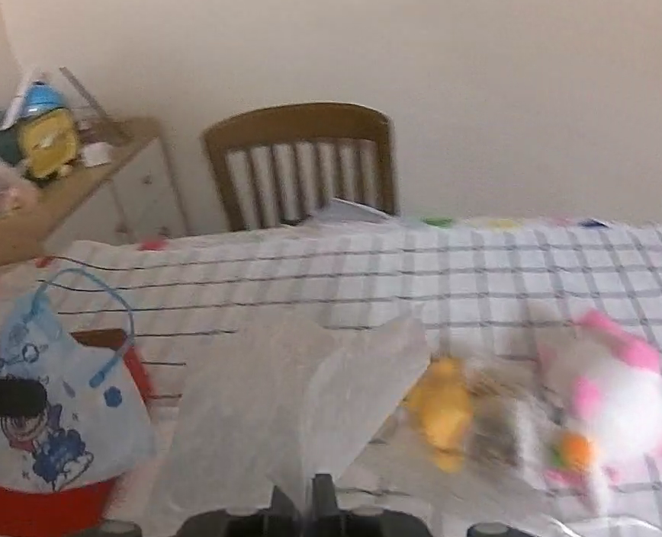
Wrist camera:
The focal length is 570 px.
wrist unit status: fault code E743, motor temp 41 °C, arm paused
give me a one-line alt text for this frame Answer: A gripper over a checked tablecloth holding a thin white sheet, with soft toys and a light blue printed bag nearby.
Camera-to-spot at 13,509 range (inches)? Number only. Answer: 13.1
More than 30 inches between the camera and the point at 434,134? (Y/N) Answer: Y
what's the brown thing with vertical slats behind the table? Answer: a wooden chair
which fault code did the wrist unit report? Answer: E743
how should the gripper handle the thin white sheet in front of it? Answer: gently, so it doesn't tear
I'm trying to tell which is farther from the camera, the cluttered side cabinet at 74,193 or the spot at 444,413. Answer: cluttered side cabinet
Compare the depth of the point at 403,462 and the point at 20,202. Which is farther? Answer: point at 20,202
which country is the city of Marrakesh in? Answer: Morocco
